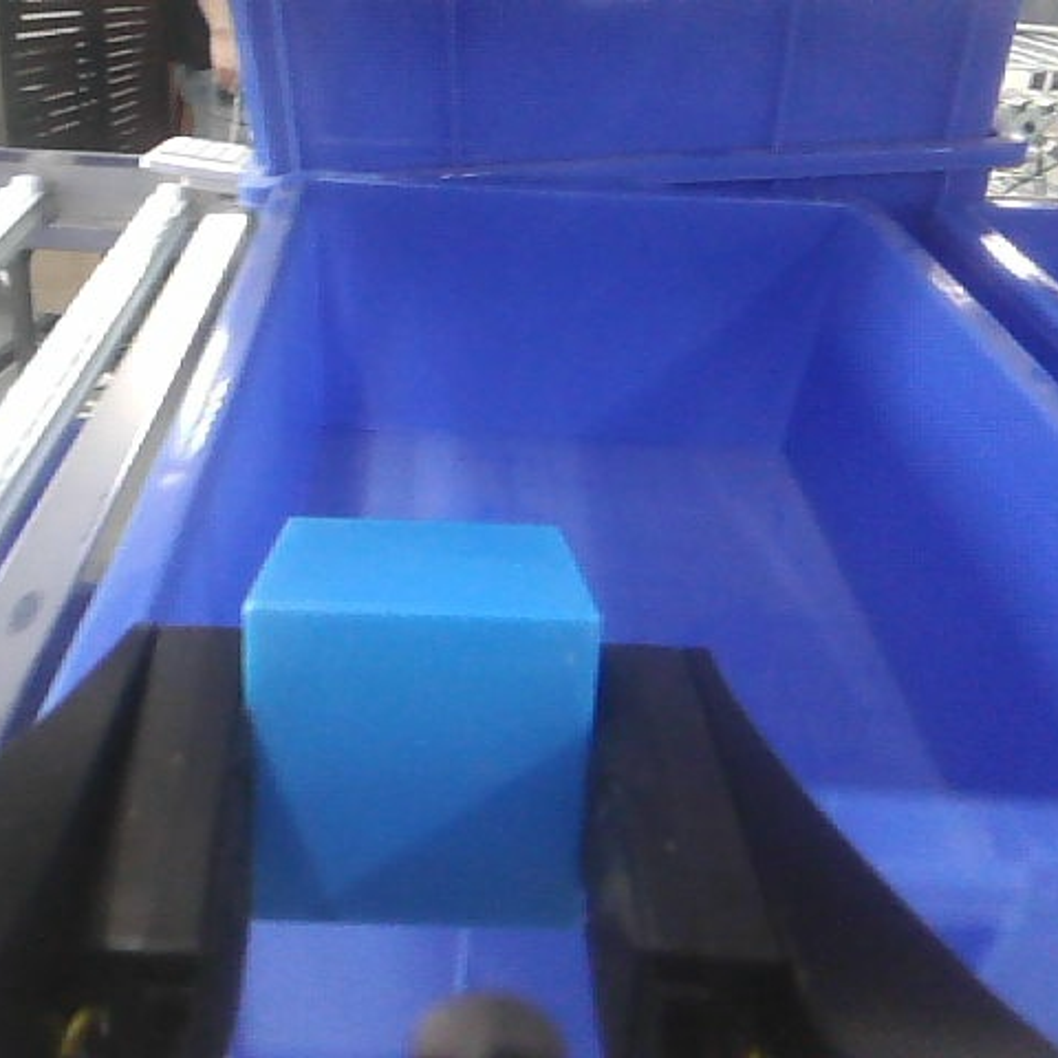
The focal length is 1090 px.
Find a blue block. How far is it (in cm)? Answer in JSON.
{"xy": [419, 728], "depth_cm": 10.5}
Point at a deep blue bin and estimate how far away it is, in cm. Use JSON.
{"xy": [635, 422], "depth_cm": 69.0}
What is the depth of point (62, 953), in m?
0.07
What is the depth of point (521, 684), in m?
0.10
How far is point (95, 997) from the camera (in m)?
0.08
